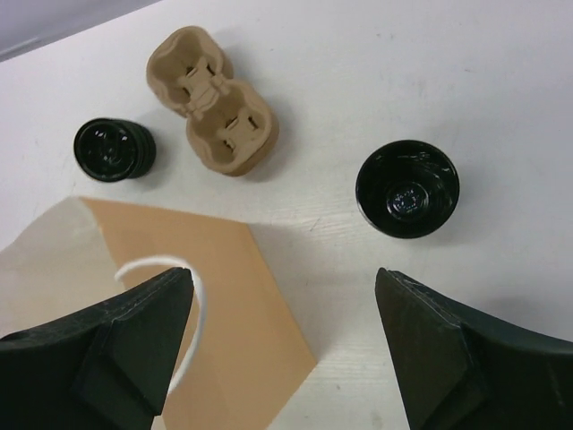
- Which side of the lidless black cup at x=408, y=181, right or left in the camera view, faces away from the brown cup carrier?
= right
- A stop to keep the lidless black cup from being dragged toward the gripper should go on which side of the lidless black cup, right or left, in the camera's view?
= left
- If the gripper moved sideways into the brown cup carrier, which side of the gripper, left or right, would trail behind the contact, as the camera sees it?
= right
